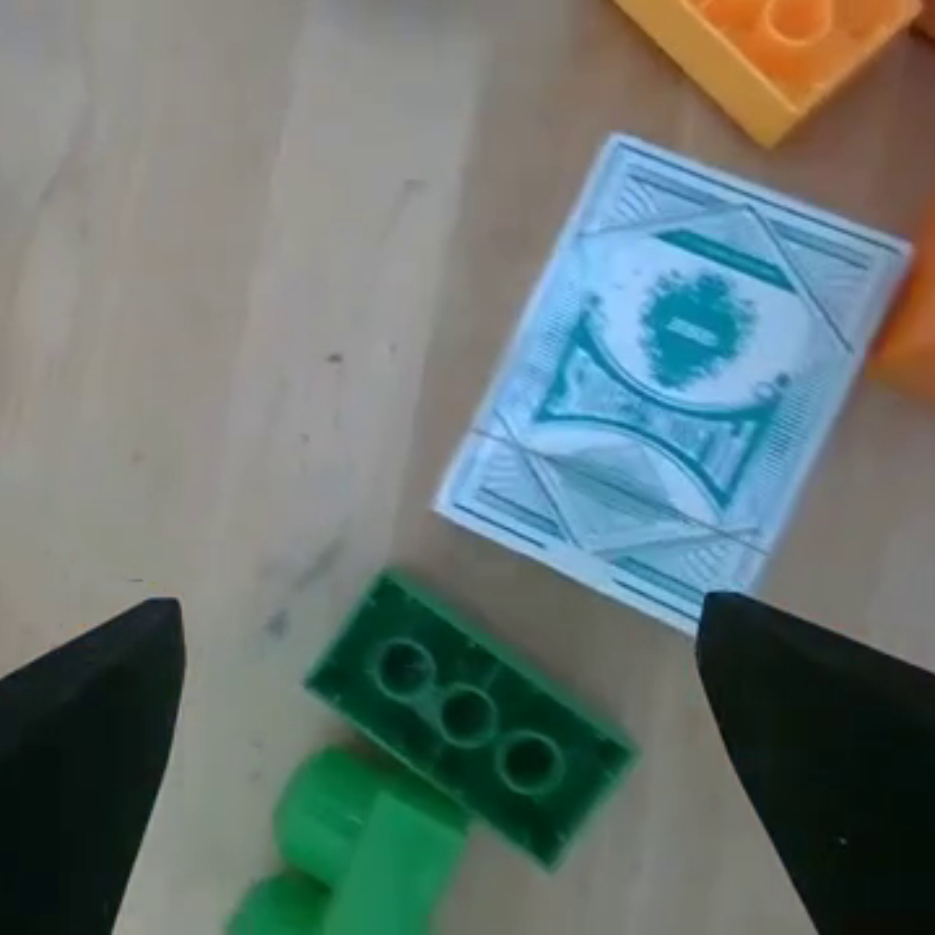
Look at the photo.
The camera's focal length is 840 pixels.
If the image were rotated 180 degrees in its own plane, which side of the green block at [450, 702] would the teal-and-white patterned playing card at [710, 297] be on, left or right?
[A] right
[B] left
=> B
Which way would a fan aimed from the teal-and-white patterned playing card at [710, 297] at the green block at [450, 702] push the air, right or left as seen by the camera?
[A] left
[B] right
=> A
